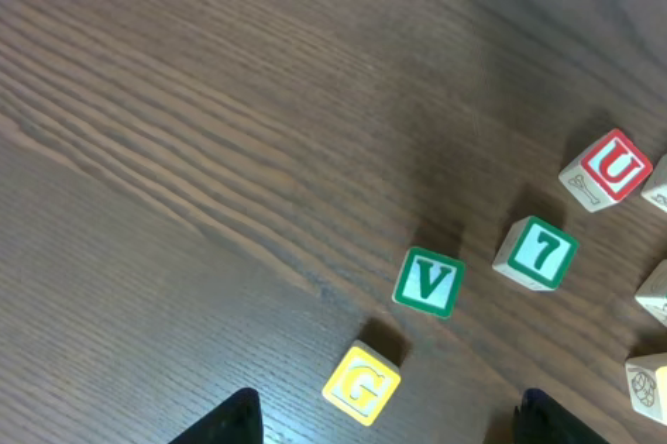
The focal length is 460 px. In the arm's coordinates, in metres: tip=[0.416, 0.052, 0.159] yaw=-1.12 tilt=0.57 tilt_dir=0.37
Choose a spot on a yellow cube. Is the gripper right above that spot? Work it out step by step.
Yellow cube: pixel (364, 381)
Where the gripper would land: (369, 350)
Offset right in the picture ≈ -0.002 m
Offset up in the picture ≈ -0.016 m
Picture right, in the arm's axes = (cos(yaw), sin(yaw)) = (cos(-1.12), sin(-1.12)) = (0.436, -0.900)
Picture up, in the arm's axes = (-sin(yaw), cos(yaw)) = (0.900, 0.436)
Move = offset right · picture right + offset up · picture up = -0.002 · (0.436, -0.900) + (-0.016) · (0.900, 0.436) = (-0.015, -0.005) m
Goal = tip + move = (0.416, 0.052) + (-0.015, -0.005) = (0.401, 0.047) m
Distance to move = √((-0.015)² + (-0.005)²) = 0.016 m
Lined up (within 0.02 m)? 0.016 < 0.02, so yes
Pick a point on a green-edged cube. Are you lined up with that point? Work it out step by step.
Green-edged cube: pixel (430, 276)
Where the gripper would land: (369, 350)
Offset right in the picture ≈ 0.031 m
Offset up in the picture ≈ 0.037 m
Picture right, in the arm's axes = (cos(yaw), sin(yaw)) = (cos(-1.12), sin(-1.12)) = (0.436, -0.900)
Picture up, in the arm's axes = (-sin(yaw), cos(yaw)) = (0.900, 0.436)
Move = offset right · picture right + offset up · picture up = 0.031 · (0.436, -0.900) + 0.037 · (0.900, 0.436) = (0.047, -0.012) m
Goal = tip + move = (0.416, 0.052) + (0.047, -0.012) = (0.463, 0.040) m
Distance to move = √(0.047² + (-0.012)²) = 0.049 m
Lined up (within 0.02 m)? 0.049 ≥ 0.02, so no
